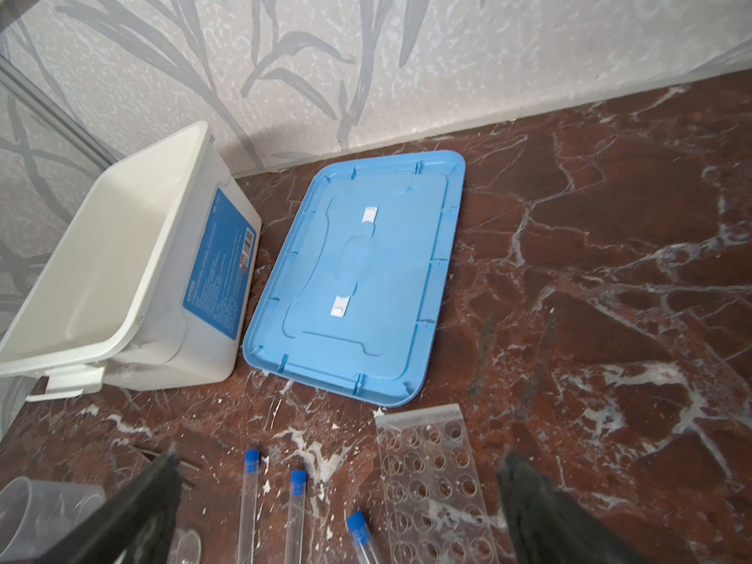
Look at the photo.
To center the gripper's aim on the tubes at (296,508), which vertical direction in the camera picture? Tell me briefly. In the picture, down.
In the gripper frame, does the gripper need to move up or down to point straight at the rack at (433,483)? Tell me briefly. The gripper should go down.
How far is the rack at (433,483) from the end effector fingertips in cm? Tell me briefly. That's about 23.4 centimetres.
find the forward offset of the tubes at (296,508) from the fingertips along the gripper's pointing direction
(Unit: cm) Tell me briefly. I'd say 12.9 centimetres.
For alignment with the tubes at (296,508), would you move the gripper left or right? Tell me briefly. Should be left.
